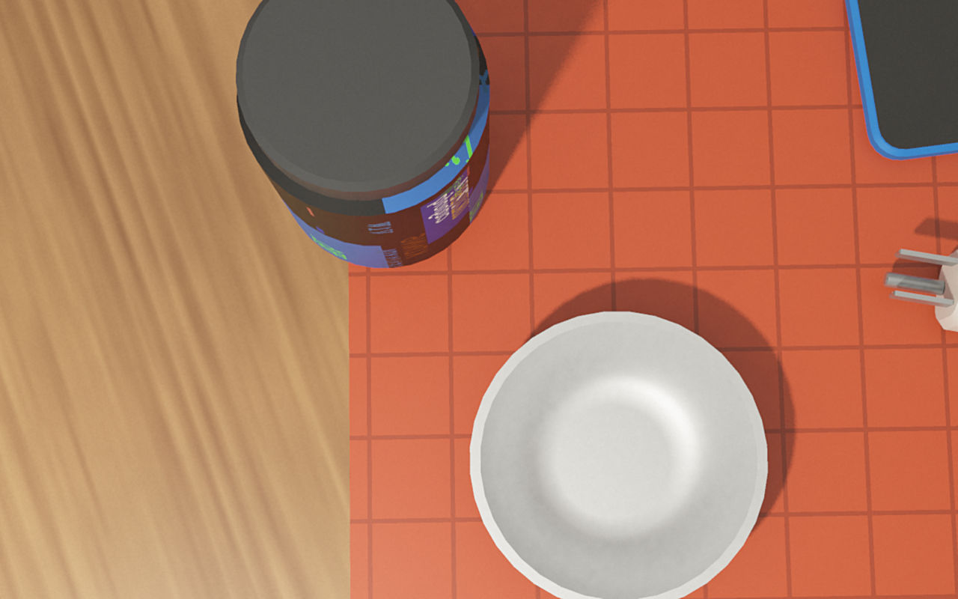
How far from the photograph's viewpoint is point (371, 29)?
0.389 meters

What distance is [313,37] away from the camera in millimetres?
389

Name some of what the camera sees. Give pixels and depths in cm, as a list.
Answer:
- jar (368, 122): 38.6 cm

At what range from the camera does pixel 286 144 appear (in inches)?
15.19

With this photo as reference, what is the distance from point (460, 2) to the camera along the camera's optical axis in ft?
1.668

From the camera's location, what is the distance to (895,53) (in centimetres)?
49.7

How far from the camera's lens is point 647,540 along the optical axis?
1.574ft

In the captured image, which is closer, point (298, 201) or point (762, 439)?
point (298, 201)

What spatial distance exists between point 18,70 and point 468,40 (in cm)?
18.7

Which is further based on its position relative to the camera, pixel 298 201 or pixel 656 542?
pixel 656 542

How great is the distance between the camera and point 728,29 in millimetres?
507

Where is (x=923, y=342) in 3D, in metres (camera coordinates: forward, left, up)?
(0.493, -0.138, -0.013)

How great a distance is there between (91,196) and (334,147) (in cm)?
14.5

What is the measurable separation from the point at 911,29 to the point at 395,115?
19.6 cm

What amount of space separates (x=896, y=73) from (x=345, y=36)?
196 millimetres

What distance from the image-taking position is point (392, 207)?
403 millimetres

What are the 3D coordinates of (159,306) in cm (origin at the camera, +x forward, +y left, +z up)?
(49.6, 10.0, -0.2)
